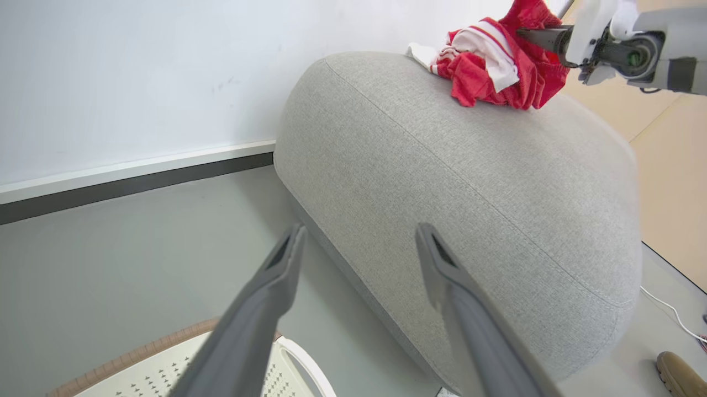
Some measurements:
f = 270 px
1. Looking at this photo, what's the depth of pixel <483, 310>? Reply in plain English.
Close to 6.6 centimeters.
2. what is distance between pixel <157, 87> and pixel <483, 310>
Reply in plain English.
Straight line: 53.9 centimeters.
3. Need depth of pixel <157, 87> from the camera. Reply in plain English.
Pixel <157, 87> sits about 42.1 centimeters away.
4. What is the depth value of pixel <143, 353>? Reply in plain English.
I'd say 23.9 centimeters.
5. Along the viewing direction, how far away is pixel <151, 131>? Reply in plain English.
46.2 centimeters, roughly.
